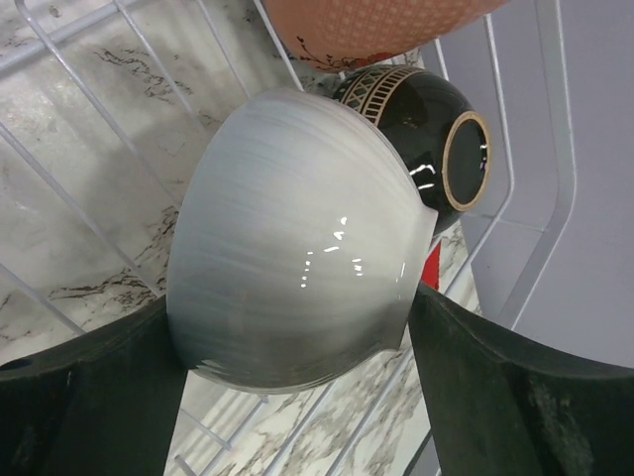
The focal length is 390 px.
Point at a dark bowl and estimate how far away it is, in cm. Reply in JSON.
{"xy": [426, 129], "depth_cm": 18.9}
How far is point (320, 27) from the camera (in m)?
0.17
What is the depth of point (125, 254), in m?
0.18
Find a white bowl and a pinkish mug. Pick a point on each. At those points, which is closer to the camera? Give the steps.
White bowl: at (297, 238), depth ≈ 10.1 cm
Pinkish mug: at (377, 24), depth ≈ 15.9 cm
Compare the depths: 10.1 < 15.9
Closer to the camera: white bowl
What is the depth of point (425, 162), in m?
0.19
